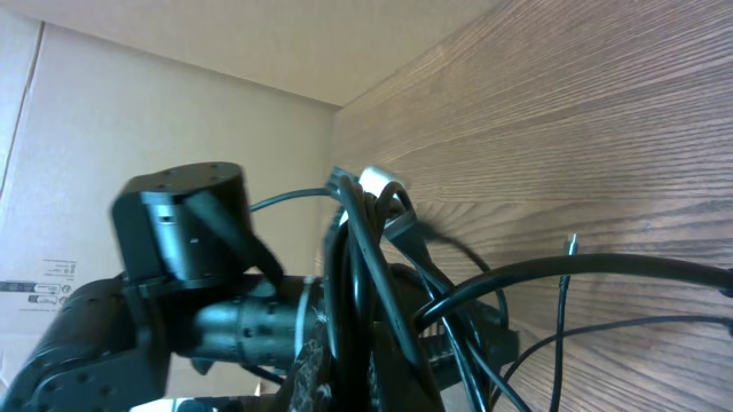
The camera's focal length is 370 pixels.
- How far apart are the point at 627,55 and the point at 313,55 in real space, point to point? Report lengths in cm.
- 51.7 cm
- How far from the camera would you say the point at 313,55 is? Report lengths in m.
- 0.692 m
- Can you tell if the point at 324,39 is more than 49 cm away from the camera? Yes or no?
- yes
